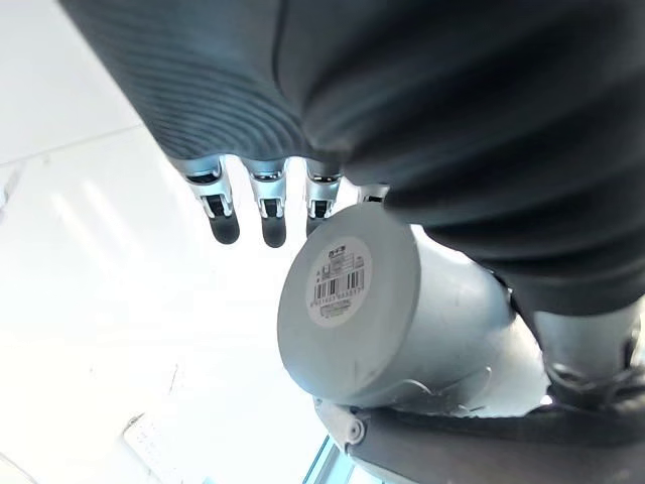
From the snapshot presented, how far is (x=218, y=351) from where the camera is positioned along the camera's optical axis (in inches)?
35.19

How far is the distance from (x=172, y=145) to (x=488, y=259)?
0.094 meters

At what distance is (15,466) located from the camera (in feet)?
1.756

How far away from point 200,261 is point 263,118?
0.814m

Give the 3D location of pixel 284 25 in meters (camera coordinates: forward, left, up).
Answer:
(0.051, 0.008, 0.038)

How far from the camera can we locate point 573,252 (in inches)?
2.38

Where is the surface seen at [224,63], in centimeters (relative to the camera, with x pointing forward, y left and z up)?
(6.2, 2.2, 3.8)

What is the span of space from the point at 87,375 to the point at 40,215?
33.3 centimetres

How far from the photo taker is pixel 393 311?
0.090 metres

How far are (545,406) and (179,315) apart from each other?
0.845 meters

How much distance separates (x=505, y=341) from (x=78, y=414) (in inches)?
32.97

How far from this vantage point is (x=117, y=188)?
63.5 centimetres

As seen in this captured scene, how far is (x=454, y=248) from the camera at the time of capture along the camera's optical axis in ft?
0.238

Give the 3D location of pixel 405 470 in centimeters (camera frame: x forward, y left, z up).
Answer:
(8.0, -1.9, -5.8)

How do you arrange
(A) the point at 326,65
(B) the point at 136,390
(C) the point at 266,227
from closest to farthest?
1. (A) the point at 326,65
2. (C) the point at 266,227
3. (B) the point at 136,390

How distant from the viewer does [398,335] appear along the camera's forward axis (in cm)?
8.8

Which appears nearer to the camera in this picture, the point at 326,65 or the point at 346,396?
the point at 326,65

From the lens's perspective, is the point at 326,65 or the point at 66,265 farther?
the point at 66,265

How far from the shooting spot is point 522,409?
0.105 meters

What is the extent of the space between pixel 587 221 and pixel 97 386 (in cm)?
85.6

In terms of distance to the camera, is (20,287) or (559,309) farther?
(20,287)

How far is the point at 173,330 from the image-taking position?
77.5 centimetres

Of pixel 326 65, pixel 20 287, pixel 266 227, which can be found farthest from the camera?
pixel 20 287
